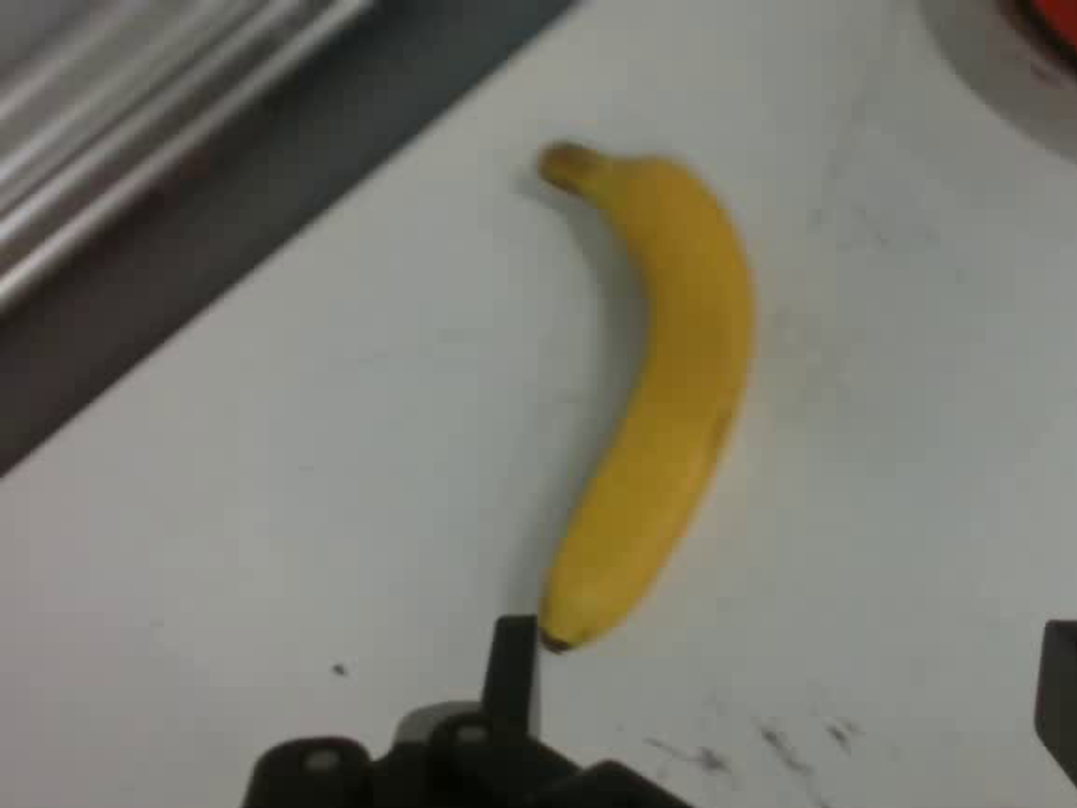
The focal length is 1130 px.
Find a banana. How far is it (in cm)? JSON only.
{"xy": [657, 420], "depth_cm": 37.6}
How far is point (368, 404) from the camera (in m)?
0.42
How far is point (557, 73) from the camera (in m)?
0.44
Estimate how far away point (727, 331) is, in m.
0.38
